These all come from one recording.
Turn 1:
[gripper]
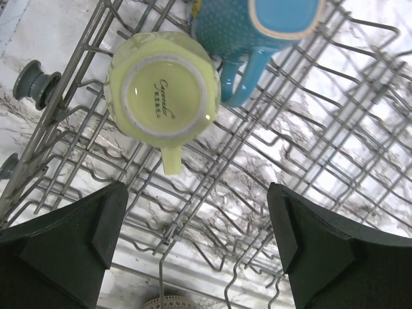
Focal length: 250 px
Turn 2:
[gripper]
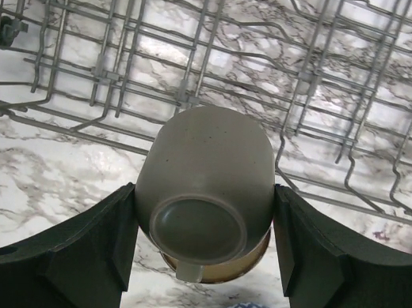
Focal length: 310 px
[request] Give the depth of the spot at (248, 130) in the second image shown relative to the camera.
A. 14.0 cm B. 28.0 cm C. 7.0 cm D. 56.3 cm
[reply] A.
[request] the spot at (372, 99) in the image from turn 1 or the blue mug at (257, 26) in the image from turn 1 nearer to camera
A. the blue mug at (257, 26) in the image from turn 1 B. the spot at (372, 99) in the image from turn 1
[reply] A.
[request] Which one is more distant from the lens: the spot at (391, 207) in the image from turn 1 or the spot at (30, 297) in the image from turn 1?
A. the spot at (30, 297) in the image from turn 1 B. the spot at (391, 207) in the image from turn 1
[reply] B.
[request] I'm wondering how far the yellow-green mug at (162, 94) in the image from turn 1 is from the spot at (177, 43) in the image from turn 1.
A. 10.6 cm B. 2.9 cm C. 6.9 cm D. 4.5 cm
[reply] B.
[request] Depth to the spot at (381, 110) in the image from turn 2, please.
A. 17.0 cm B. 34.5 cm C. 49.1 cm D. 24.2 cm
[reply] B.
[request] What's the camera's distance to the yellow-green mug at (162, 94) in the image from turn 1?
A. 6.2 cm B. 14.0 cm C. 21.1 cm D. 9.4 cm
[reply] B.
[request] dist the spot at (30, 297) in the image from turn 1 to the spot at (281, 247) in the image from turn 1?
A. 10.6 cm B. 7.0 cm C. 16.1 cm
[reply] A.
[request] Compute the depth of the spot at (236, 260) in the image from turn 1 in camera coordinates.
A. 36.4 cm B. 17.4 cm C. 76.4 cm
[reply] A.
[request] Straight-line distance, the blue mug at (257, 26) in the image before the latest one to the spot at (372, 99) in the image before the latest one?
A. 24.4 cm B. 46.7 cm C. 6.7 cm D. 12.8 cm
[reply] A.
